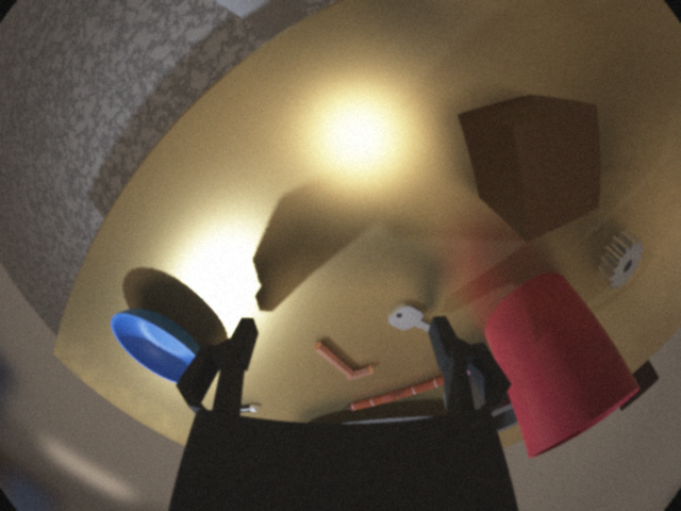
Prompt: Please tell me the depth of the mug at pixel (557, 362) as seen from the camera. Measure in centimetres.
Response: 9.4 centimetres.

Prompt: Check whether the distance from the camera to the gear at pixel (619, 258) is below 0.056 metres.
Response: No.

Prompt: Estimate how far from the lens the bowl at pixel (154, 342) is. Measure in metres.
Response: 0.185 metres.

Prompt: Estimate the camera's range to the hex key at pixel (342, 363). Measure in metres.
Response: 0.181 metres.

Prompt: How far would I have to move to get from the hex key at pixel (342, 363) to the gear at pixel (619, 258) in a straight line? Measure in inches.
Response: 9.2 inches.

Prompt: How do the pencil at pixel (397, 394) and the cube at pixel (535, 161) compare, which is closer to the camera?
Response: The cube.

